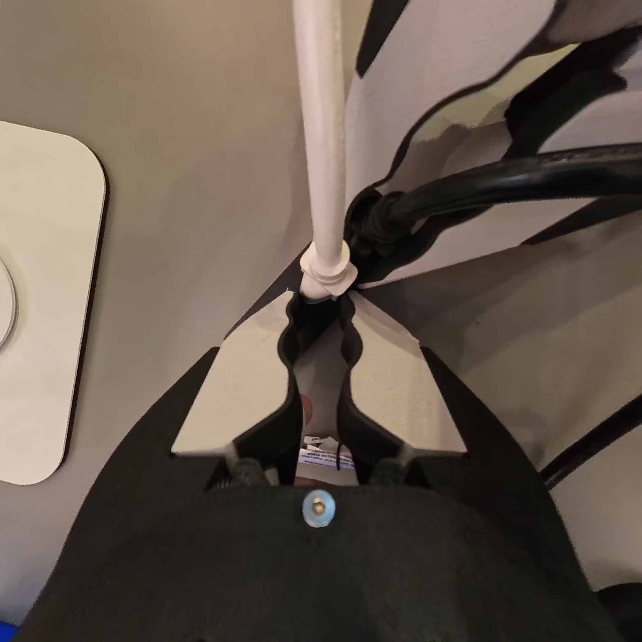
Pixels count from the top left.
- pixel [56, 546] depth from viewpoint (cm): 18.7
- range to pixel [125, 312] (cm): 17.4
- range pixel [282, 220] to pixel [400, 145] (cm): 10.0
